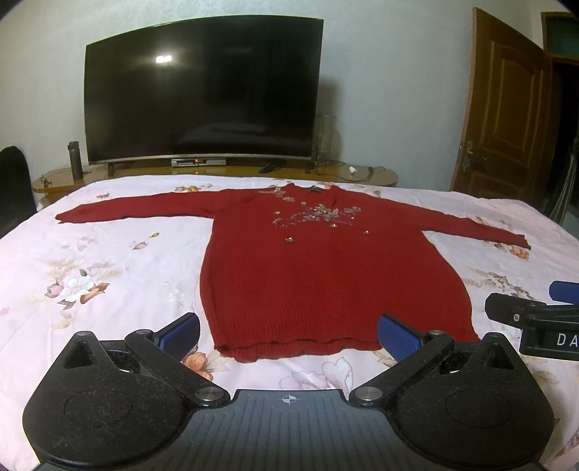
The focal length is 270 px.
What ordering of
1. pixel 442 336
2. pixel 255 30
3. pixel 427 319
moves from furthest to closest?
pixel 255 30
pixel 427 319
pixel 442 336

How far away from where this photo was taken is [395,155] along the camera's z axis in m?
1.45

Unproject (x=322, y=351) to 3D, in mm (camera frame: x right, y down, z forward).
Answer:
(34, 104, 264)

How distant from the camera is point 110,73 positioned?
870mm

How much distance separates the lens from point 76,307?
0.861 feet

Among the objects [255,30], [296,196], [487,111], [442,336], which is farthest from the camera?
[487,111]

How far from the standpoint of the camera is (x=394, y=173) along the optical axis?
140.3 centimetres

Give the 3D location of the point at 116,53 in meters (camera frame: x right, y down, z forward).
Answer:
(-0.818, -0.930, 0.821)

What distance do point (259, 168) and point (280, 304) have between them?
98.7cm

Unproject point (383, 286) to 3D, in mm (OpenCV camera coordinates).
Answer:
(132, 50, 363)

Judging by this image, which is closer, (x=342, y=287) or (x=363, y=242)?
(x=342, y=287)

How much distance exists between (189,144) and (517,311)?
1.28 meters

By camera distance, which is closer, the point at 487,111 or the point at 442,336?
the point at 442,336

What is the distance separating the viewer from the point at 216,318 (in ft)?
0.93

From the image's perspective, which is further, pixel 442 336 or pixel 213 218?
pixel 213 218

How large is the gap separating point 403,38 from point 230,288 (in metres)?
1.61

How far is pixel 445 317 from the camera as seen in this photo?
1.017 feet

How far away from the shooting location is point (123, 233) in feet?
1.44

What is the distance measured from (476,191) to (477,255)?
4.164 ft

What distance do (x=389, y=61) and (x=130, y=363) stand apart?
164.9cm

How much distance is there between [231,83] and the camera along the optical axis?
0.99m

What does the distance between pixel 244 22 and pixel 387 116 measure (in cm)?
91.7

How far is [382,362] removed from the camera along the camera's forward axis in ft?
0.84
